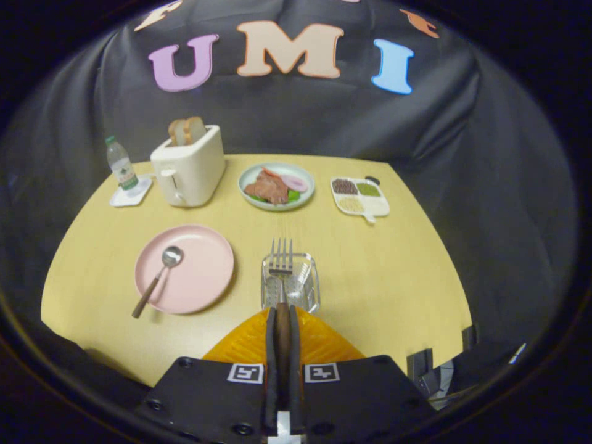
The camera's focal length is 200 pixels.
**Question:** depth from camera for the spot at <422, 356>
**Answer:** Measured from the camera, the spot at <422, 356> is 0.222 m away.

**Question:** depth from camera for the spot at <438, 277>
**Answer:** Measured from the camera, the spot at <438, 277> is 0.381 m away.

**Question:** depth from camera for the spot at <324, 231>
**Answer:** Measured from the camera, the spot at <324, 231> is 0.454 m away.

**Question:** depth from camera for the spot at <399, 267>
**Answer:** Measured from the camera, the spot at <399, 267> is 0.396 m away.

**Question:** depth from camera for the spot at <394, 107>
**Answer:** Measured from the camera, the spot at <394, 107> is 0.585 m away.

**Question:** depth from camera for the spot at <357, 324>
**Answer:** Measured from the camera, the spot at <357, 324> is 0.299 m away.

